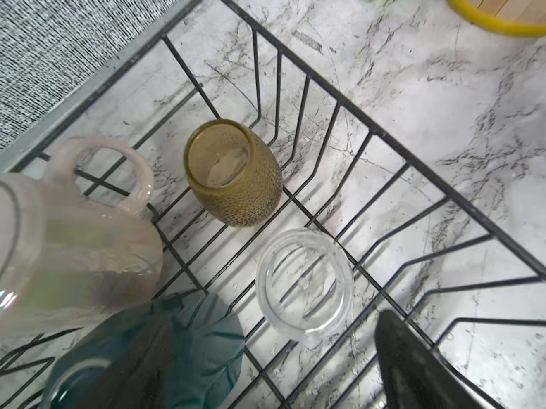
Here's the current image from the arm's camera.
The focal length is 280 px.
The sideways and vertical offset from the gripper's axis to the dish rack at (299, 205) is 27 millimeters to the right and 49 millimeters down.
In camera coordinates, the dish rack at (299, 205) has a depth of 242 millimeters.
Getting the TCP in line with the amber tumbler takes 22 millimeters to the left and 6 millimeters up.
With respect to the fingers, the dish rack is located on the right.
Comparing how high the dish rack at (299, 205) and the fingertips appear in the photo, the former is higher.
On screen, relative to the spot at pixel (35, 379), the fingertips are higher.
